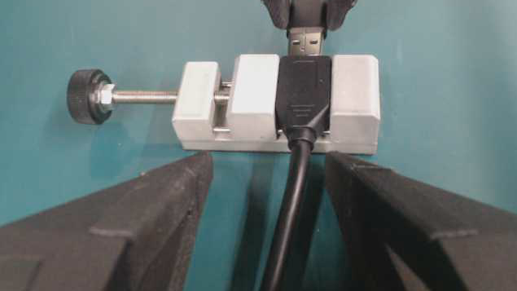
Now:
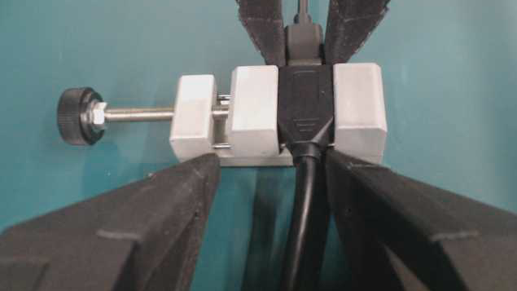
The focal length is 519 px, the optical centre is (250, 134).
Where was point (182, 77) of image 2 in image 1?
[188, 64]
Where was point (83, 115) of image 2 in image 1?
[91, 95]
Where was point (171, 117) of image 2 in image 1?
[174, 100]
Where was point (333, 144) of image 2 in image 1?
[328, 131]
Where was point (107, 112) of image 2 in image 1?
[115, 94]
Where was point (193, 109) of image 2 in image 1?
[196, 92]
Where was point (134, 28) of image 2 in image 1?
[143, 17]
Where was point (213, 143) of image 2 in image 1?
[214, 125]
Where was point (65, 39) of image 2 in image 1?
[77, 25]
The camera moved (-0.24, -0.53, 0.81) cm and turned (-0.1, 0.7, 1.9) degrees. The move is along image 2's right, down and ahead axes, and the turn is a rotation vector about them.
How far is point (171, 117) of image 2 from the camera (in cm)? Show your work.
Match in image 1: (174, 100)
Lens distortion: small
Without the rotation = (174, 100) rotated by (0.1, -0.7, -1.9) degrees = (166, 102)
Parallax in y = 102 - 117 = -15 px
Pixels from centre = 102 - 134 = -32 px
Depth = (focal length * move down - pixels from centre * move ahead) / parallax = (519 * (-0.53) - (-32) * 0.81) / (-15) = (-275.07 - (-25.92)) / (-15) = -249.15 / (-15) = 16.6 cm
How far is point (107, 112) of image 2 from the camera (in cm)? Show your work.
Match in image 1: (115, 94)
Lens distortion: small
Without the rotation = (115, 94) rotated by (0.1, -0.7, -1.9) degrees = (107, 98)
Parallax in y = 98 - 112 = -14 px
Pixels from centre = 98 - 134 = -36 px
Depth = (focal length * move down - pixels from centre * move ahead) / parallax = (519 * (-0.53) - (-36) * 0.81) / (-14) = (-275.07 - (-29.16)) / (-14) = -245.91 / (-14) = 17.6 cm
